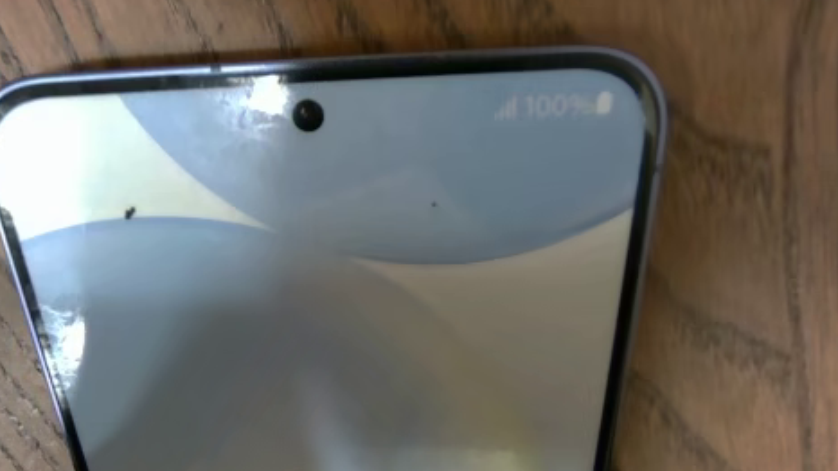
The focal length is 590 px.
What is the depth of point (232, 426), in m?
0.078
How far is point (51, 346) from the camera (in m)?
0.074
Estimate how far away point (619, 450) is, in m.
0.091
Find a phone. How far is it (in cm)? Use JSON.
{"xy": [324, 239], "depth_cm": 6.7}
